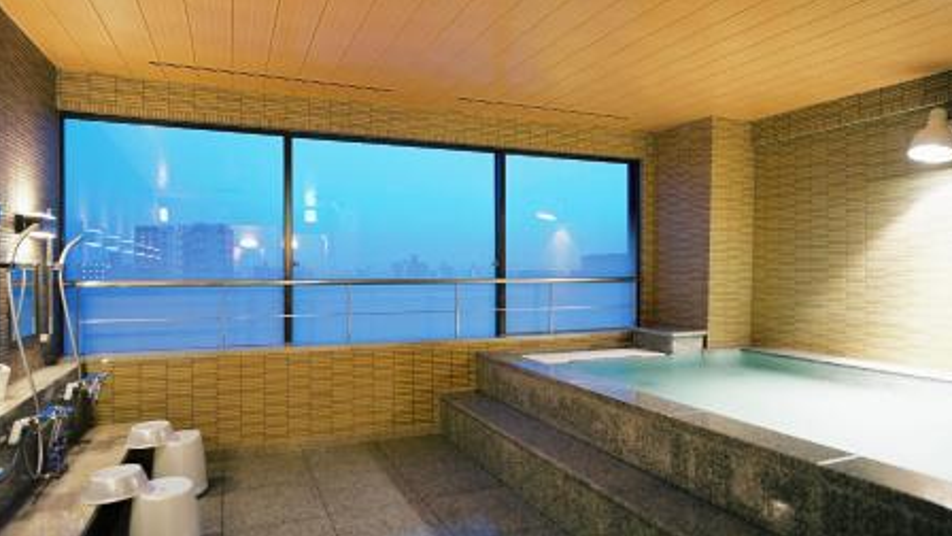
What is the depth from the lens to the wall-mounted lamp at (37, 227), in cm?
279.1
